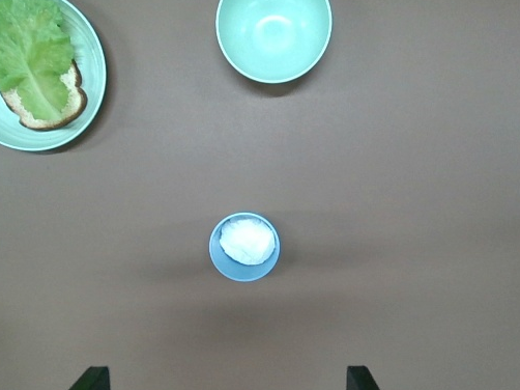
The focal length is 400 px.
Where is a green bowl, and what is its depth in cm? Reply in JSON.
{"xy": [273, 22], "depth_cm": 50.3}
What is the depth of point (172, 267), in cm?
55.8
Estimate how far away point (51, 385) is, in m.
0.585
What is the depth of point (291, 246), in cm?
55.2
